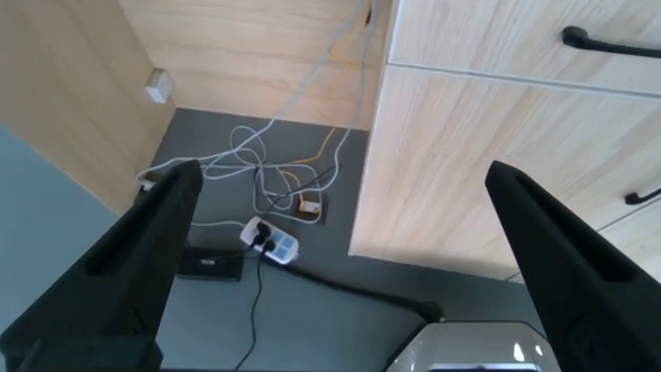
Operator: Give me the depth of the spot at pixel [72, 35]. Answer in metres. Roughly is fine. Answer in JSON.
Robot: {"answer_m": 0.83}
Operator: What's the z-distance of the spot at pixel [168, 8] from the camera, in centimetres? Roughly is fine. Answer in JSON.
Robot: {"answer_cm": 93}
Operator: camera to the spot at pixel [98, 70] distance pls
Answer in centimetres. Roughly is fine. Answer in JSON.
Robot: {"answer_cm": 91}
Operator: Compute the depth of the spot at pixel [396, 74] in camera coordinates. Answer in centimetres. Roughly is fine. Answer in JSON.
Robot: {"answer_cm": 44}
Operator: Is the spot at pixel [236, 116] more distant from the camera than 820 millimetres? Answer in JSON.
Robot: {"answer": true}
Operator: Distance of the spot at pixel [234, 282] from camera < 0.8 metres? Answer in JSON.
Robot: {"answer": false}
